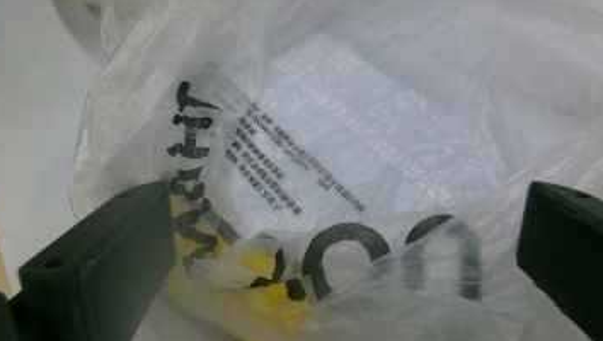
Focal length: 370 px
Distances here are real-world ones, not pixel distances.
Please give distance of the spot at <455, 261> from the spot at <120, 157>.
approximately 13.5cm
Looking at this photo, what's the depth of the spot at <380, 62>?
approximately 18.8cm
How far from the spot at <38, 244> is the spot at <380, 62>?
approximately 19.0cm
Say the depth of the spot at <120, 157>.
approximately 15.4cm
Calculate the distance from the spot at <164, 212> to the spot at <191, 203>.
approximately 7.6cm
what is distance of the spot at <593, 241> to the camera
approximately 7.0cm
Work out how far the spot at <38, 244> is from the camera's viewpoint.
approximately 18.0cm
